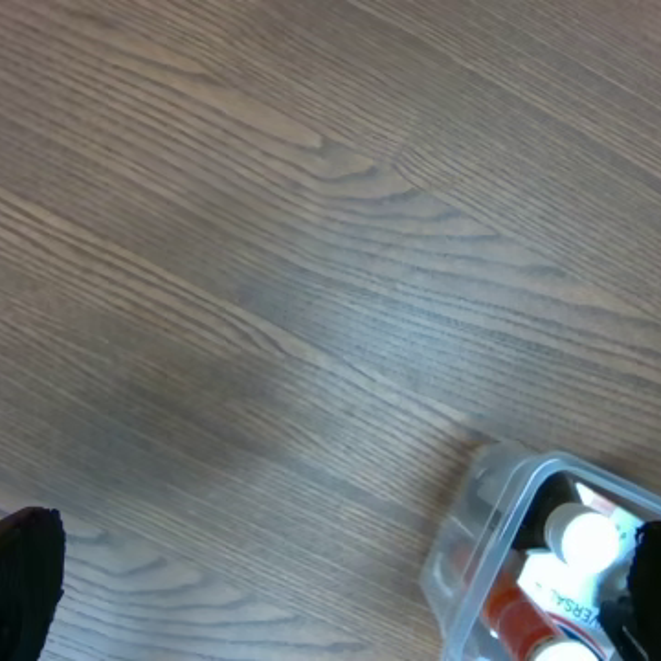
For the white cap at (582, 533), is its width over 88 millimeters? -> no
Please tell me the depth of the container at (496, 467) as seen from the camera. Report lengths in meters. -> Approximately 0.398 meters.
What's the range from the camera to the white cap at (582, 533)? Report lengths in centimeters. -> About 28.5 centimeters.
